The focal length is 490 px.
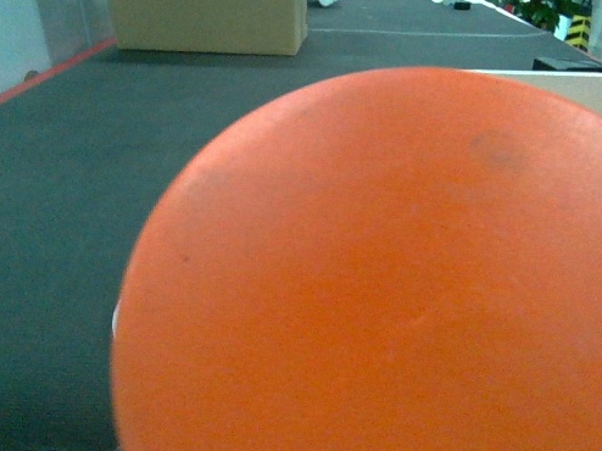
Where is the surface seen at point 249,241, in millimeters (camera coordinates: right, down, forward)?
(-7, 2, 67)

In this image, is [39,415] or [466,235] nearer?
[466,235]

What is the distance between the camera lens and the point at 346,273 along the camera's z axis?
0.063m

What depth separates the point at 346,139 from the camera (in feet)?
0.247

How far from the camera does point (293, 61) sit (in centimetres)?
120.3

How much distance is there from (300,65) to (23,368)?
0.948m

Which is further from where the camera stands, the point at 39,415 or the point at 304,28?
the point at 304,28

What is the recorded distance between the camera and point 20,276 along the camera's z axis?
0.477m

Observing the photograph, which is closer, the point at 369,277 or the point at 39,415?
the point at 369,277

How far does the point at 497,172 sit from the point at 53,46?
4.331 ft

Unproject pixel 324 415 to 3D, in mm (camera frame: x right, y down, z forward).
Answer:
(3, 21, 55)

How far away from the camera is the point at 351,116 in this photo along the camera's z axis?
7.8 centimetres

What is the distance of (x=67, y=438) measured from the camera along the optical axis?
1.197 ft

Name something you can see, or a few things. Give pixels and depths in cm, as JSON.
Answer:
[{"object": "orange disc", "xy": [418, 294], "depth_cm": 6.1}]

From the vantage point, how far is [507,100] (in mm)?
79

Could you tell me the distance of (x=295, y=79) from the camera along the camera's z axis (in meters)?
1.058

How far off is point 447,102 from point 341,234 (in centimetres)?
3.0

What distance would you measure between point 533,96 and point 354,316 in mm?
49
